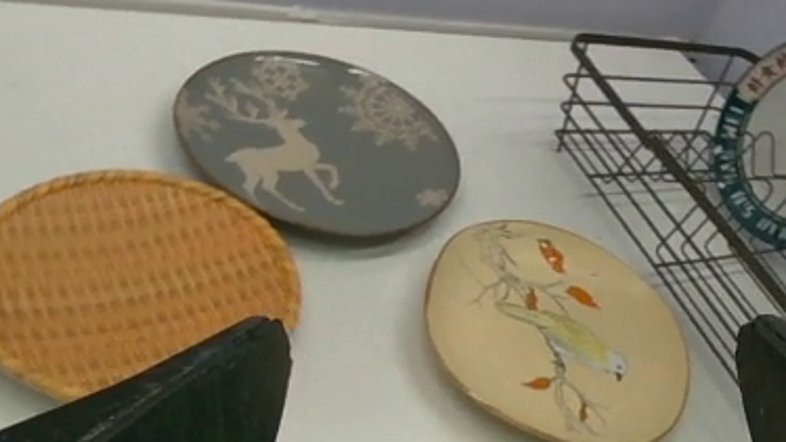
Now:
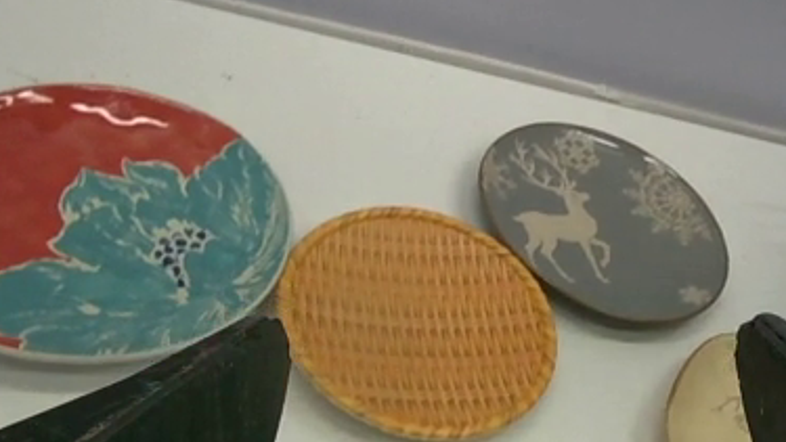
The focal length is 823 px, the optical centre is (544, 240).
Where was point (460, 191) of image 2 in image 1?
[155, 142]
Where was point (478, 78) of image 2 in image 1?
[152, 19]
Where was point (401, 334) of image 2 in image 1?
[121, 306]
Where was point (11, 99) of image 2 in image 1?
out of view
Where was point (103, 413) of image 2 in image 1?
on the gripper
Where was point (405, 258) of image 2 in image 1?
[107, 226]
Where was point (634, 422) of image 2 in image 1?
[395, 333]
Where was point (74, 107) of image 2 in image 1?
out of view
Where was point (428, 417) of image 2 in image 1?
hidden
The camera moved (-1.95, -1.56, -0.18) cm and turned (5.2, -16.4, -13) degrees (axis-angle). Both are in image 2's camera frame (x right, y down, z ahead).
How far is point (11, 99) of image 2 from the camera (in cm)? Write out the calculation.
Same point in image 1: out of view, so can't triangulate
Depth: about 48.9 cm
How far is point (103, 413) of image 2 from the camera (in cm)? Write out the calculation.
Same point in image 1: it moves with the camera, so can't triangulate
Depth: about 9.6 cm
